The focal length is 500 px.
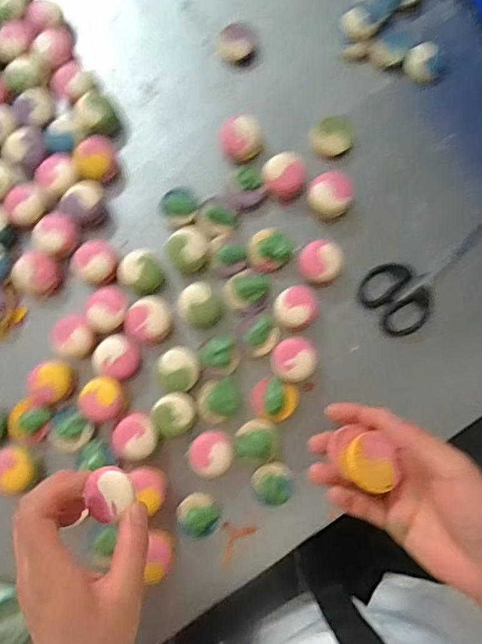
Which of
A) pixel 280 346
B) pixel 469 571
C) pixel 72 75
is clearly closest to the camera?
pixel 469 571

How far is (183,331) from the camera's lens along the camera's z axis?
1.528 feet

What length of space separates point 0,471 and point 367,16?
0.527 meters

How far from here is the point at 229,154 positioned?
47.2 cm

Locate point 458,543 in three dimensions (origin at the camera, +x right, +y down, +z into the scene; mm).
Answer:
(132, 134, 302)

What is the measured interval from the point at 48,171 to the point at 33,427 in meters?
0.236

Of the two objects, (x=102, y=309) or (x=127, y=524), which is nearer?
(x=127, y=524)

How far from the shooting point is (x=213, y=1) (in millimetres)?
495

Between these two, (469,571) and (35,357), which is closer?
(469,571)

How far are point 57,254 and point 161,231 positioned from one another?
0.319 ft

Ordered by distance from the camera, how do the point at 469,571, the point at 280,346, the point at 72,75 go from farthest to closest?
1. the point at 72,75
2. the point at 280,346
3. the point at 469,571

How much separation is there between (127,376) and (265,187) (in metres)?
0.214

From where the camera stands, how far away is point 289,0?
1.625ft

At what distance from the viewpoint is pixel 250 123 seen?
461mm

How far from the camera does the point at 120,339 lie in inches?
17.43

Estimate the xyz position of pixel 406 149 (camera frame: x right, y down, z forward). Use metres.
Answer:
(0.153, -0.160, 0.460)

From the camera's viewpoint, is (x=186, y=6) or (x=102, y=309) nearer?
(x=102, y=309)

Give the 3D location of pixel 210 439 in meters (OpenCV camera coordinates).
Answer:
(-0.026, 0.101, 0.425)

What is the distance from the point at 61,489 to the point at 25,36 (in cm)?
43.1

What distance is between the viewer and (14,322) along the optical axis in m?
0.459

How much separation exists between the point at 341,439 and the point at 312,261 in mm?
166

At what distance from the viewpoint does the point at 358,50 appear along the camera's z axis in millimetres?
478

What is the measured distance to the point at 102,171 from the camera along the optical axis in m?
0.476
